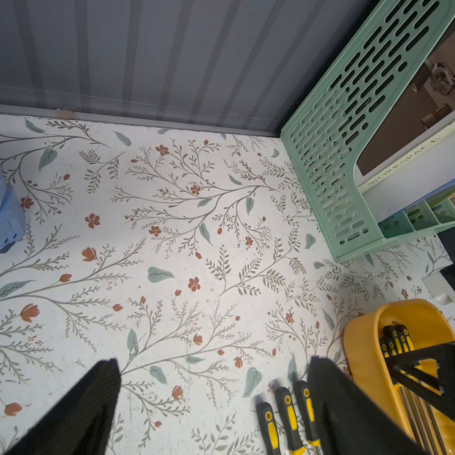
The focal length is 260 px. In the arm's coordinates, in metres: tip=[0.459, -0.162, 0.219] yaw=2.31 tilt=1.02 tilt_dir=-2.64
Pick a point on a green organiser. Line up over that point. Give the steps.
Green organiser: pixel (330, 128)
Spot straight below the gripper: (140, 377)
Offset right in the image ≈ 0.235 m
Offset up in the image ≈ 0.314 m
Image right, in the arm's axes = (cos(yaw), sin(yaw)) = (cos(2.31), sin(2.31)) = (-0.674, 0.739)
Image up, in the arm's axes = (-sin(yaw), cos(yaw)) = (-0.739, -0.674)
Move = offset right * image right + offset up * image up = 0.235 * (-0.674, 0.739) + 0.314 * (-0.739, -0.674) = (-0.390, -0.038) m
New position = tip + move = (0.459, -0.162) + (-0.390, -0.038) = (0.069, -0.200) m
Distance to move = sqrt((-0.390)^2 + (-0.038)^2) = 0.392 m
Lined up to begin with (within 0.02 m)? 0.392 >= 0.02, so no
